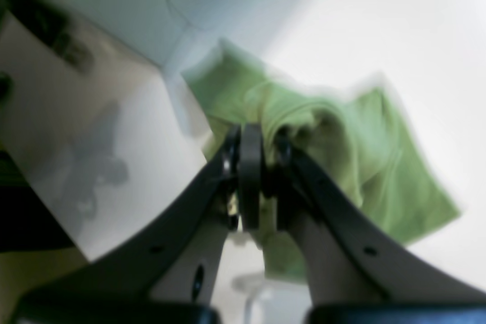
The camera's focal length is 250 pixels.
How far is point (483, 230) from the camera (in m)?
0.279
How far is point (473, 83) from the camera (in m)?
0.303
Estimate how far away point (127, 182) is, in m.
0.468
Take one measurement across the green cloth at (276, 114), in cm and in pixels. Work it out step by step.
Real span ≈ 43.4 cm
Edges: (183, 74), (440, 186)
Span in the image = √((440 - 183)² + (186 - 74)²) = 280 px
